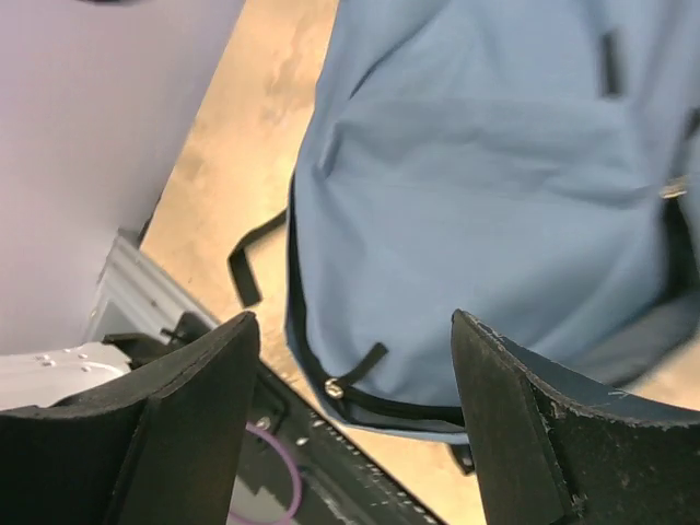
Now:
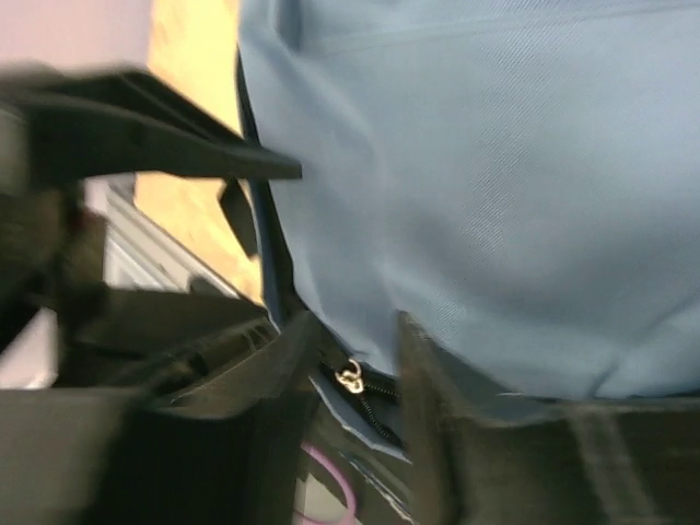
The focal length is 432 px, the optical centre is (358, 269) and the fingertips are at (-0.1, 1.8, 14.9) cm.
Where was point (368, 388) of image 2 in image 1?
[346, 397]
